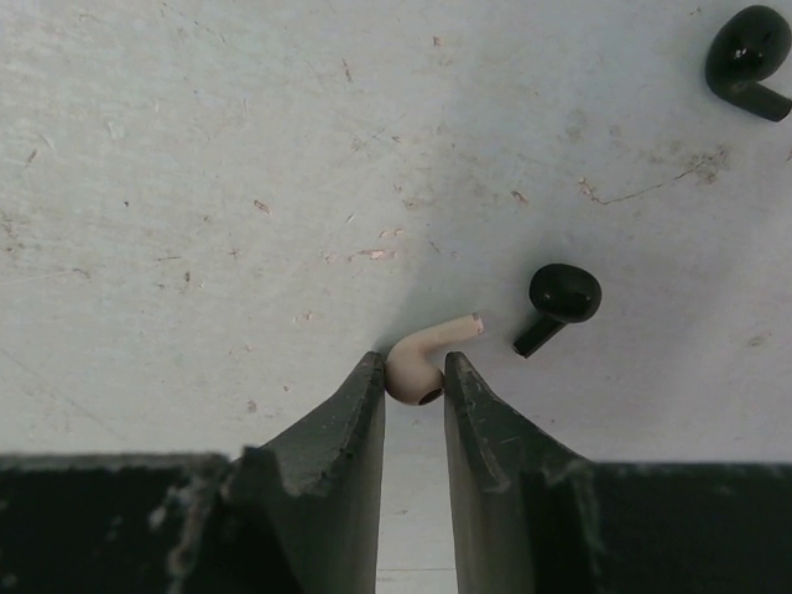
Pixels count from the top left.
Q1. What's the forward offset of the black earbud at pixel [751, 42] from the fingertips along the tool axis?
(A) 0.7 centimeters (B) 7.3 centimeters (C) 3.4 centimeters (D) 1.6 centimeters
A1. C

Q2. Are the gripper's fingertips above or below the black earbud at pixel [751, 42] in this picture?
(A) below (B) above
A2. A

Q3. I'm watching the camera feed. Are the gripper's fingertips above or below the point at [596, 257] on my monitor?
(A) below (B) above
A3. A

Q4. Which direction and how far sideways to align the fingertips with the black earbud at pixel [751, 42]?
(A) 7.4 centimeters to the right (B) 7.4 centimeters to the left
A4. A

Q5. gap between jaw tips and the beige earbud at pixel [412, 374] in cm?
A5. 0.4 centimeters

